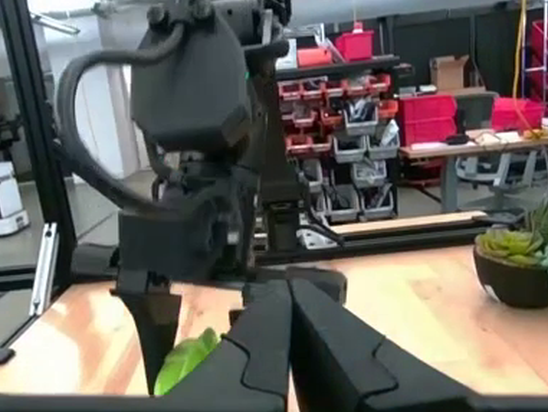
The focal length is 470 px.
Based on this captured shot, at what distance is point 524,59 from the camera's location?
391.4 cm

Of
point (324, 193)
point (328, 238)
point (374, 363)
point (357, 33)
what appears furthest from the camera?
point (324, 193)

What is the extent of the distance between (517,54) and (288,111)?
8.172 feet

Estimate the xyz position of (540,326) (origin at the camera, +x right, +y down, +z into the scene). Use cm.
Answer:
(27.0, 12.3, 48.9)

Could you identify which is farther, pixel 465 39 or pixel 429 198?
pixel 465 39

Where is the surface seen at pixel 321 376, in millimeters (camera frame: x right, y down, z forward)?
(8, 28, 75)

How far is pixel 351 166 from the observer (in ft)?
7.728

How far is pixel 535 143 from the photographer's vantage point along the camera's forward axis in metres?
2.210

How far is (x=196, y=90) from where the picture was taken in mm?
231

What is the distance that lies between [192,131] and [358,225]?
0.671 m

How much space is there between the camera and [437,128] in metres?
2.420

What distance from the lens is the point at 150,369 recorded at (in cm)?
31.1

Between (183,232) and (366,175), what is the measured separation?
2.186 metres

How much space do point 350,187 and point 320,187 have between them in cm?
16.6

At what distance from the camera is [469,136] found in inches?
96.33

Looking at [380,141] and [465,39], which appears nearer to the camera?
[380,141]

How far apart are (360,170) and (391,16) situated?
7.869 ft

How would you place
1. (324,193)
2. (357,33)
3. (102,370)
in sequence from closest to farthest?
(102,370) < (357,33) < (324,193)

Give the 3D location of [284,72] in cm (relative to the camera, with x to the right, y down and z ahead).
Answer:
(4.1, -61.7, 218.6)

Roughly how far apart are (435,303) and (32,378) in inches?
18.22

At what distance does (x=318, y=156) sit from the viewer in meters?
2.352

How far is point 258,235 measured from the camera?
2.601ft

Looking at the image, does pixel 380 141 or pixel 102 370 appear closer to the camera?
pixel 102 370
